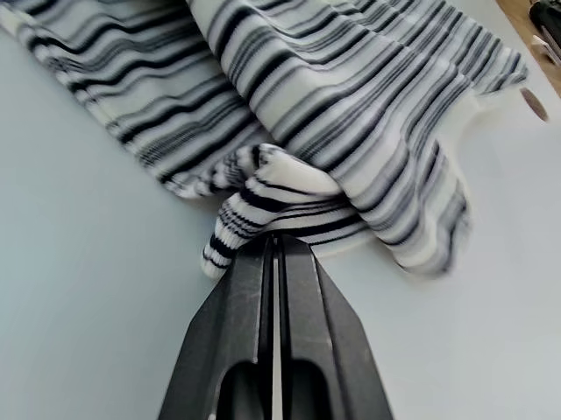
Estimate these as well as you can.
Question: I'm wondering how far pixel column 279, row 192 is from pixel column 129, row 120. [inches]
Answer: 2.6

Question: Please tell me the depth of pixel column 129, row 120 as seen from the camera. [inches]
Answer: 3.9

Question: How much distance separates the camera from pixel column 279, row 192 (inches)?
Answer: 3.2

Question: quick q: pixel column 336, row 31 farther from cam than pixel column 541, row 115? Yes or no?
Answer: No

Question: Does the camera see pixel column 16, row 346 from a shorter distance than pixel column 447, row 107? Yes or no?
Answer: Yes

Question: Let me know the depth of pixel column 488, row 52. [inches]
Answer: 8.8

